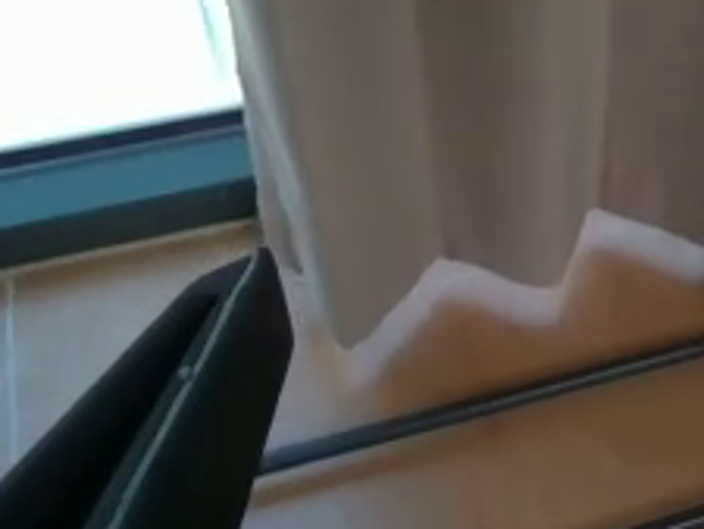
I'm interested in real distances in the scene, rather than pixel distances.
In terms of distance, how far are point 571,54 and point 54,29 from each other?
49.0 centimetres

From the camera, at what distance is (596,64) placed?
2.888ft

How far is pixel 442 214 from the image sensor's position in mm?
972

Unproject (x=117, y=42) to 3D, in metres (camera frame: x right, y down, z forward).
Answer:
(-0.212, -0.209, 1.058)

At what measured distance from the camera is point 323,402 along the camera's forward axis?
0.977 m

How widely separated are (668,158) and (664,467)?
0.297 meters

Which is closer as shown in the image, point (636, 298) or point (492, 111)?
point (492, 111)

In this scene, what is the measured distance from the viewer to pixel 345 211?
2.860 feet

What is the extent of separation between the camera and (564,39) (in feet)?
2.660

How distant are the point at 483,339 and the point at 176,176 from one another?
345mm

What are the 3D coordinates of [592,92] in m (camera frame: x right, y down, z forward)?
(0.216, -0.156, 0.907)

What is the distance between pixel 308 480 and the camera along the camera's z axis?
3.045 feet

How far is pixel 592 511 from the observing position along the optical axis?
2.847 ft

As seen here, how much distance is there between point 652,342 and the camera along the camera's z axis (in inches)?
38.76

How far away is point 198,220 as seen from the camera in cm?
110.5

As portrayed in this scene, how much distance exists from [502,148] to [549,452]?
27.7 cm

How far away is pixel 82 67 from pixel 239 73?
1.060 ft

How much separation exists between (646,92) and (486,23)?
19.9 cm

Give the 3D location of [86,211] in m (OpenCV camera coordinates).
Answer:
(-0.246, -0.049, 1.075)
